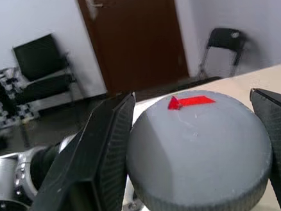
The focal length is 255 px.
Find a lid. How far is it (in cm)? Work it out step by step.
Position in the image: (198, 154)
Endpoints: (127, 150), (270, 168)
Apparent size = √((270 − 127)² + (168 − 150)²) = 144 px
Real size ≈ 4.3 cm
Distance = focal length × real size / apparent size = 255 × 4.3 / 144 = 7.6 cm
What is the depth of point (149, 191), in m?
0.071
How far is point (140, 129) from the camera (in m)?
0.086
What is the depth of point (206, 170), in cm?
7.1
